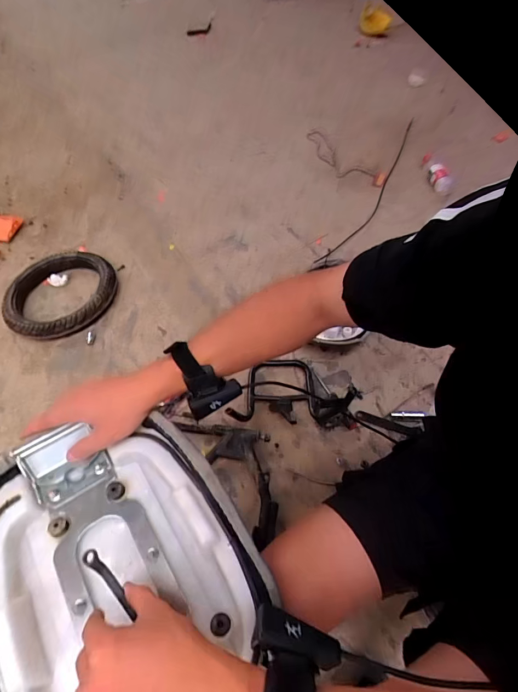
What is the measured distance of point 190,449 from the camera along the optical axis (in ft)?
1.384

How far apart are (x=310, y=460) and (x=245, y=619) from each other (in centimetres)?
55.0

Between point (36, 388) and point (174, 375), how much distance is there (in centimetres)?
83.7

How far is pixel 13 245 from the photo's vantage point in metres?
1.465

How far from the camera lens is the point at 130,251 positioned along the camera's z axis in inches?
59.31

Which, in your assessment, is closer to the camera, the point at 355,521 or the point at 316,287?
the point at 316,287

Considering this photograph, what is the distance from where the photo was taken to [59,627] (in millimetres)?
380

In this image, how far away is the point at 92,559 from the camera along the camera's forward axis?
13.88 inches

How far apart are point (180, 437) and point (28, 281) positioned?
1130 millimetres

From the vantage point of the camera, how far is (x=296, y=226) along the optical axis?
1.385m

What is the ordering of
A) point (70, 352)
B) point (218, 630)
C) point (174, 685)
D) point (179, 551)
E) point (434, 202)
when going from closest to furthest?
point (174, 685) → point (218, 630) → point (179, 551) → point (70, 352) → point (434, 202)

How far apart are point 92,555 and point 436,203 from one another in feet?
5.118

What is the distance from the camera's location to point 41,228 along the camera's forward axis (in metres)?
1.524

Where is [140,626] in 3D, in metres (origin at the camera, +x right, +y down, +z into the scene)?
(-0.094, 0.222, 0.292)

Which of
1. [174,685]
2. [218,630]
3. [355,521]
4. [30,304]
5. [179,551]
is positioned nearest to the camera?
[174,685]

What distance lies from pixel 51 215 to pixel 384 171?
1.399 metres

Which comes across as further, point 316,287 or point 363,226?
point 363,226

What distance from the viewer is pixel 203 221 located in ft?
4.479

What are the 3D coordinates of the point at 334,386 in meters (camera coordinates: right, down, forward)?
(0.205, 0.111, 1.007)

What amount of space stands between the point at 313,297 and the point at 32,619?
43.6 cm

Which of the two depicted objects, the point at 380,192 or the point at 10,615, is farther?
the point at 380,192

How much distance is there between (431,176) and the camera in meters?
1.417

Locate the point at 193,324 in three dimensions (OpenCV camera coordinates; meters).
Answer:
(-0.209, -0.067, 1.168)
